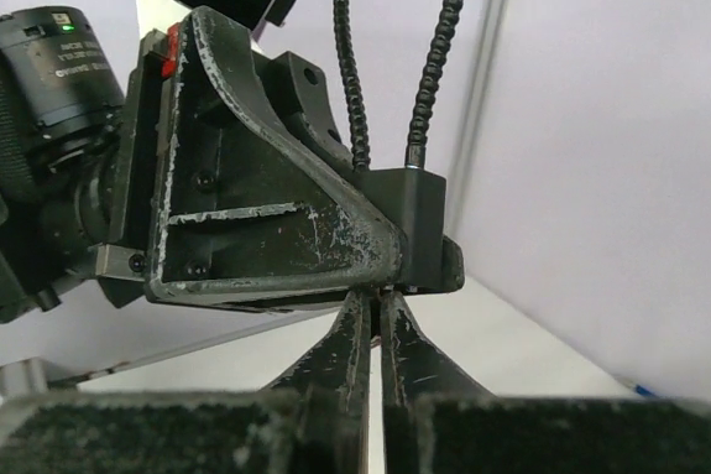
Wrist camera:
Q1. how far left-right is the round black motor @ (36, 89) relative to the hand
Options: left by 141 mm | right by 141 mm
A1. left by 141 mm

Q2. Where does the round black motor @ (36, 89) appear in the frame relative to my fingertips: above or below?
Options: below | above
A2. above

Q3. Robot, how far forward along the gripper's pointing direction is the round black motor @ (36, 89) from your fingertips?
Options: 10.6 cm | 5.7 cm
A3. 10.6 cm

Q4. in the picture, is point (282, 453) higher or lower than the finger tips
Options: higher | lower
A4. lower

